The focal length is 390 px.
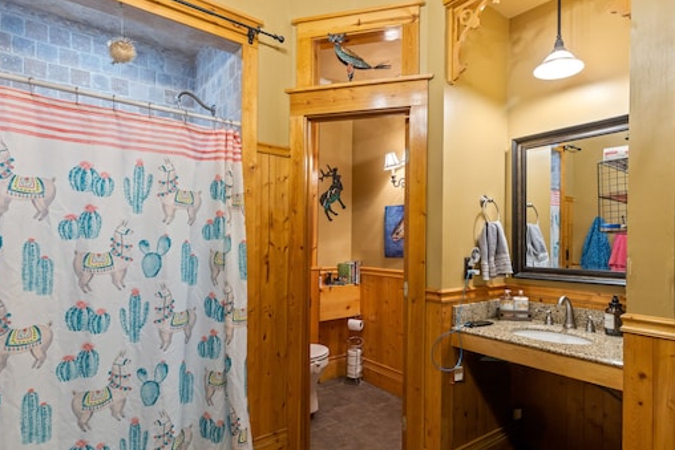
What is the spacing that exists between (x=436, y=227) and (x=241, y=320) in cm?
116

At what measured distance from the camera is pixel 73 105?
5.74ft

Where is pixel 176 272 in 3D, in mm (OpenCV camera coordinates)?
(-803, 241, 1978)

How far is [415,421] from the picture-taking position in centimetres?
217

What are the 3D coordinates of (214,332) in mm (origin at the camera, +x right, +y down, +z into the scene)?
(-649, 573, 2089)

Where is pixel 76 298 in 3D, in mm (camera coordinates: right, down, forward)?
(-1133, 320, 1730)

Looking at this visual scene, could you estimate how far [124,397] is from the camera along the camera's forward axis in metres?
1.82

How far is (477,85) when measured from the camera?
2365 mm

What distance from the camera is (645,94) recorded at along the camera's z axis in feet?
4.56

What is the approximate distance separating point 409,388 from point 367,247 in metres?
1.82

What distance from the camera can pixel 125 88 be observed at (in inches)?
106

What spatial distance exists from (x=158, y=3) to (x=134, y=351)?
1687mm

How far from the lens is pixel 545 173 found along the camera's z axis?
241cm

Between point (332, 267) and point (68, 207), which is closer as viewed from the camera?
point (68, 207)

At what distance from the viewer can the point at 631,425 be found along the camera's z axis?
1.37 metres

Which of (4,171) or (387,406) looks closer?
(4,171)

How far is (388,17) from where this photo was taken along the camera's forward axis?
7.40 ft

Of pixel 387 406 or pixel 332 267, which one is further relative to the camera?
pixel 332 267

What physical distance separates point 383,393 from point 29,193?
293 cm

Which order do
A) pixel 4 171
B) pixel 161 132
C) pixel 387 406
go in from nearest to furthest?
pixel 4 171 → pixel 161 132 → pixel 387 406

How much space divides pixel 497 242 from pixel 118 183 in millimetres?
2056

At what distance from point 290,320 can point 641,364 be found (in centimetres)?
170

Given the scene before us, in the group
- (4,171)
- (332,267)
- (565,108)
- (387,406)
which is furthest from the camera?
(332,267)
